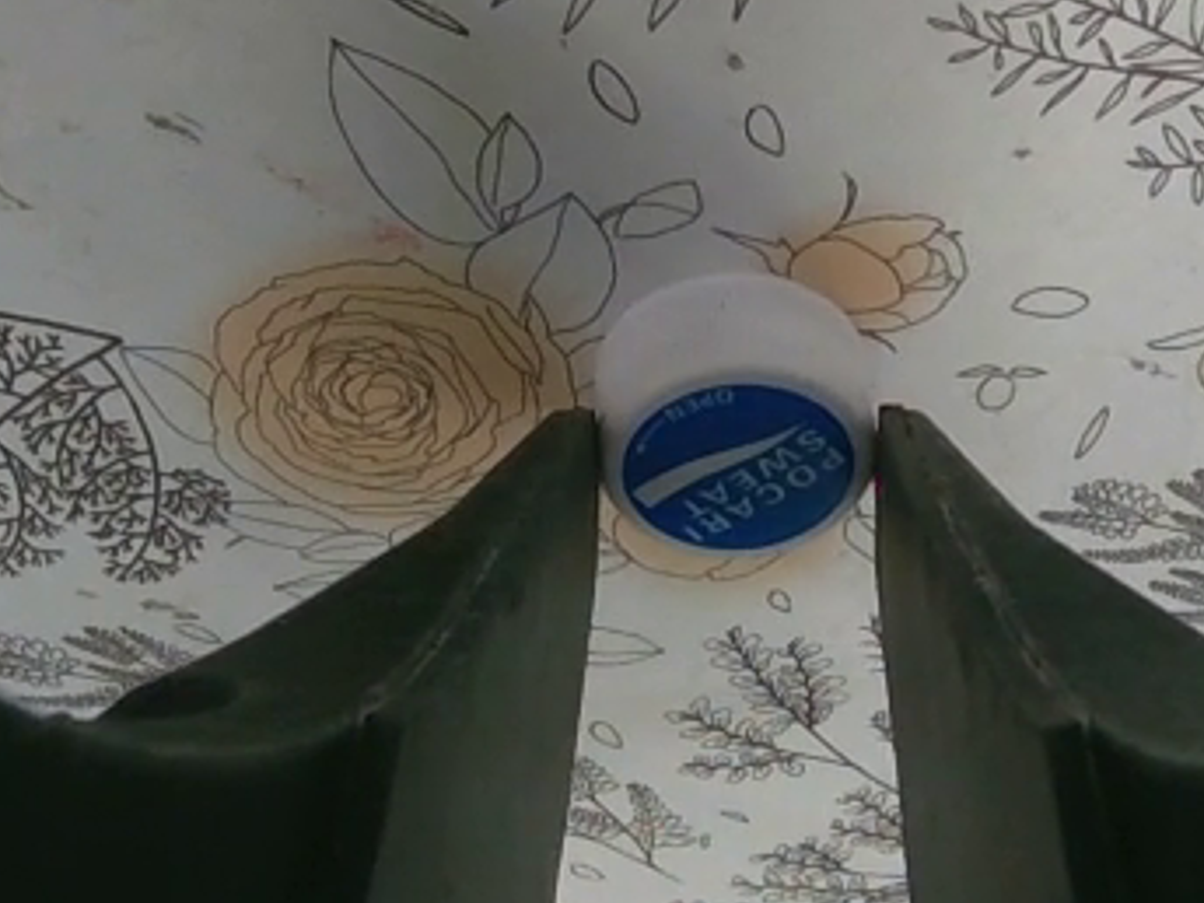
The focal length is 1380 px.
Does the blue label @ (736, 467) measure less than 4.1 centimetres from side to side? yes
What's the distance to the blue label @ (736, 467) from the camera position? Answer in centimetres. 14.1 centimetres
